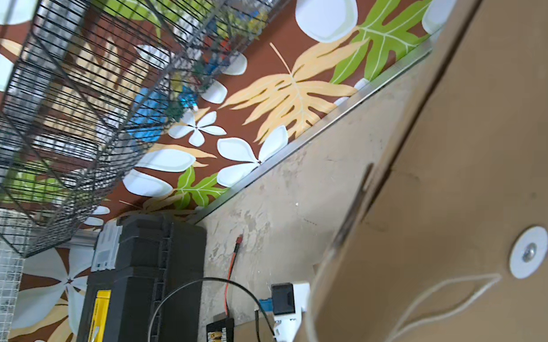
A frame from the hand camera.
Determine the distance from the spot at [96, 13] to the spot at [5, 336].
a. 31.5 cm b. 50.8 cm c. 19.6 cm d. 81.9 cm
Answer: b
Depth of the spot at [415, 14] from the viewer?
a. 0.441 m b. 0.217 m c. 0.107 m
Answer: a
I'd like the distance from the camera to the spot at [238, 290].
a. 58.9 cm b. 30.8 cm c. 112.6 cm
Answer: a
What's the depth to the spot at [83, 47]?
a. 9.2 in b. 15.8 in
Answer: b
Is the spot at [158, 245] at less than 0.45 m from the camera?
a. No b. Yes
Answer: a
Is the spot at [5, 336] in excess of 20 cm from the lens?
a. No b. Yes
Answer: b
